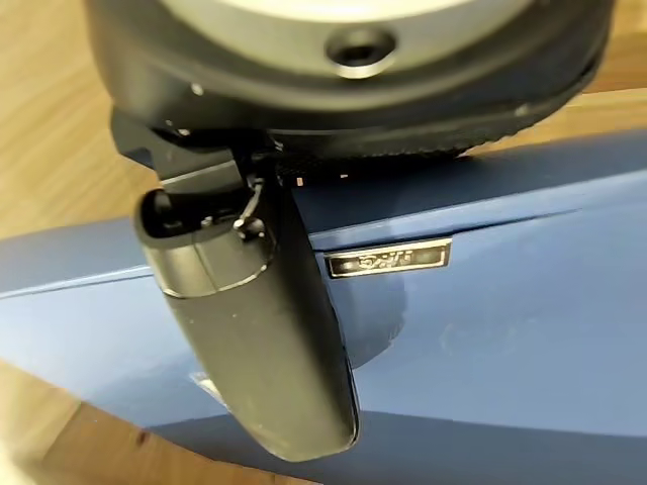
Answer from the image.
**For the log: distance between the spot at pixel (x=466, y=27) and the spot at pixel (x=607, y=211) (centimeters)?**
6.5 centimeters

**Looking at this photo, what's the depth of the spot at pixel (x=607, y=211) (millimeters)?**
77 millimeters

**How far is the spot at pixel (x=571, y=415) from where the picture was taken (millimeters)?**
130 millimeters

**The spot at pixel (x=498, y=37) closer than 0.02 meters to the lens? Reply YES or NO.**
NO

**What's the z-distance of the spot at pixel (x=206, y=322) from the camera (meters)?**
0.066 meters

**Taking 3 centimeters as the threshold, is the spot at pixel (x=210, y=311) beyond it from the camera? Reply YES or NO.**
YES

